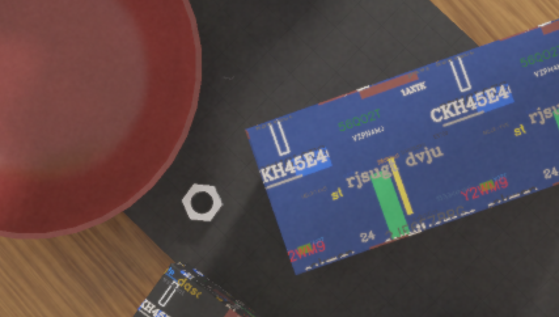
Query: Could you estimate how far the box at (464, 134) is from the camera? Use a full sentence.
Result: Along the camera's viewing axis, the box at (464, 134) is 53.5 cm out.
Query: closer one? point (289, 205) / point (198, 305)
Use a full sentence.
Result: Point (289, 205) and point (198, 305) differ in depth, and the closer of them is point (289, 205).
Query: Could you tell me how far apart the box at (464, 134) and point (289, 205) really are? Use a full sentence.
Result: The distance separating the box at (464, 134) and point (289, 205) is roughly 7.5 cm.
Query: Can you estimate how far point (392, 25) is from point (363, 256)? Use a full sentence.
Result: The real-world distance between point (363, 256) and point (392, 25) is approximately 12.9 cm.
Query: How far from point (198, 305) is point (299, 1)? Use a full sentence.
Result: As the crow flies, point (299, 1) to point (198, 305) is 18.9 cm.
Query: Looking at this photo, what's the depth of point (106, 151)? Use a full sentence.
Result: Along the camera's viewing axis, point (106, 151) is 73.7 cm out.
